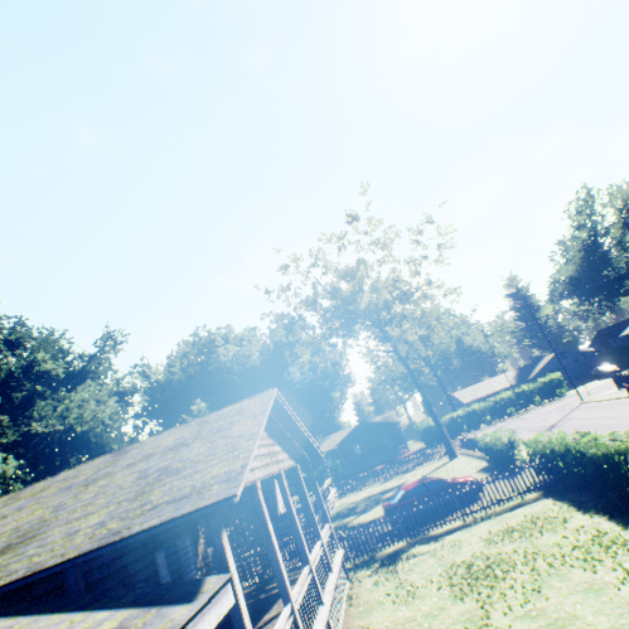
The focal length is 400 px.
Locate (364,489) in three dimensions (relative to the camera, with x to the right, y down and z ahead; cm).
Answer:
(469, 1650, 3731)

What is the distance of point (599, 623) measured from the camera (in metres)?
7.29

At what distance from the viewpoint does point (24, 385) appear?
1539 inches

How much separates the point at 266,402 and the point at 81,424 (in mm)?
31316

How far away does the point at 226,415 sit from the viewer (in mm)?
10916

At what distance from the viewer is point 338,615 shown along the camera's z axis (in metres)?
11.3

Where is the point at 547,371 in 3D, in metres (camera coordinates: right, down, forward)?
(36.61, 9.14, 63.25)

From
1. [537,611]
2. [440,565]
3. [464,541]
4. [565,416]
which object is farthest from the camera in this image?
[565,416]

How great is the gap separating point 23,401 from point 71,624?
152 feet

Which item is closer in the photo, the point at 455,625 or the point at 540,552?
the point at 455,625

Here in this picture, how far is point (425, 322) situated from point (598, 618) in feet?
225

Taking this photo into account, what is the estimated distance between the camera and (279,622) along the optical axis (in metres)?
7.23

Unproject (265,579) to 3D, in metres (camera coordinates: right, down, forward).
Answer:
(-1.77, 9.56, 14.26)

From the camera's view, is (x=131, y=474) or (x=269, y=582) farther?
(x=269, y=582)

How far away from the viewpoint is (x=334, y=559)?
44.9 ft

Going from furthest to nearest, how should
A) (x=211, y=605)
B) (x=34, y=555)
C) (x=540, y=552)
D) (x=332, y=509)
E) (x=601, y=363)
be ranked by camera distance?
(x=601, y=363) > (x=332, y=509) > (x=540, y=552) > (x=34, y=555) > (x=211, y=605)

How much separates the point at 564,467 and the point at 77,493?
16424mm

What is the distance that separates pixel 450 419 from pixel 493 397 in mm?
6503

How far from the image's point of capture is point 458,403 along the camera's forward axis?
74485 mm

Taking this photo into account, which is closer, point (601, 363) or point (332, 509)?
point (332, 509)

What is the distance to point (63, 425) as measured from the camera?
118 feet

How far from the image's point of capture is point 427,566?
42.9ft

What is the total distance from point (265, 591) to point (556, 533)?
948 cm
